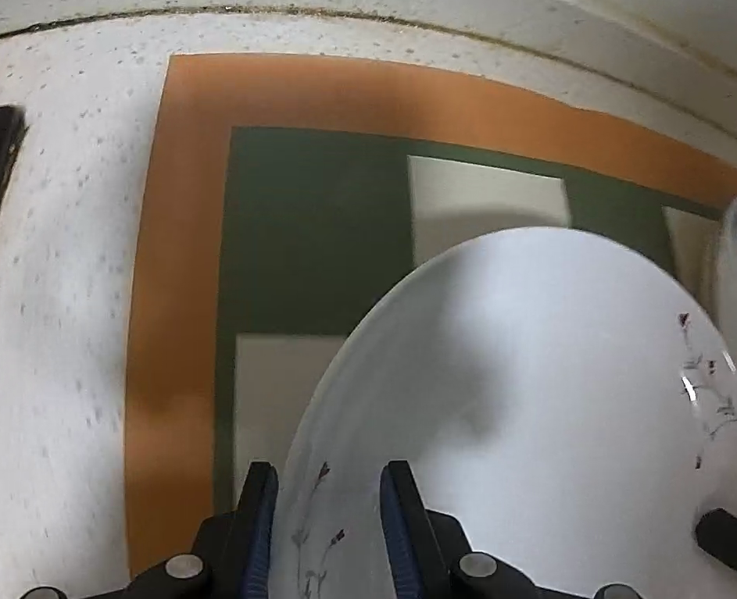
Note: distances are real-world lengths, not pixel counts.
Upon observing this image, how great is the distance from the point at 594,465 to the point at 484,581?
0.365 feet

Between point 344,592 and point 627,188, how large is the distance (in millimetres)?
232

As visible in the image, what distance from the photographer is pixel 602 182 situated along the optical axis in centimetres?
22.2

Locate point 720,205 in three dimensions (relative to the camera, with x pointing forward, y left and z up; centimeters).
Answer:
(24.7, -23.0, 6.7)

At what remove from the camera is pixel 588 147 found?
22.6cm

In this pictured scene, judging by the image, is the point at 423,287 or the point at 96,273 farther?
the point at 96,273

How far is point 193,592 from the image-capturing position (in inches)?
2.48

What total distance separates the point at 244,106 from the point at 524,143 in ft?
0.426

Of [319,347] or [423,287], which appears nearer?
[423,287]

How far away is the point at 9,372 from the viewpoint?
0.144 m

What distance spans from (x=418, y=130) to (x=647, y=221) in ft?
0.432

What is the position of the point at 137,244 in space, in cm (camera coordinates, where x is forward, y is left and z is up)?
(16.7, 8.7, 2.3)

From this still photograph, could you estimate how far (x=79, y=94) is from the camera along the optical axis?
0.580ft

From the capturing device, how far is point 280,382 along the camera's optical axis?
16.6 centimetres

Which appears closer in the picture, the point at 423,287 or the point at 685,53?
the point at 423,287

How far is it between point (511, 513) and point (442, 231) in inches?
4.38

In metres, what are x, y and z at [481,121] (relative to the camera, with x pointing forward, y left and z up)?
(0.214, -0.054, 0.085)

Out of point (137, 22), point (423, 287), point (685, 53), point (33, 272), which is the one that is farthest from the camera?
point (685, 53)

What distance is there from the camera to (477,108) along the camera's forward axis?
0.706 ft

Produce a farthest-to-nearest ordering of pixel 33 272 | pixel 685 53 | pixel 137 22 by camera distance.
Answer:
pixel 685 53
pixel 137 22
pixel 33 272

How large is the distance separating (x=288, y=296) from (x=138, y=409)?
0.069m

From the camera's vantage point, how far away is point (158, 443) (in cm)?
15.1

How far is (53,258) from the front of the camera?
0.158 meters
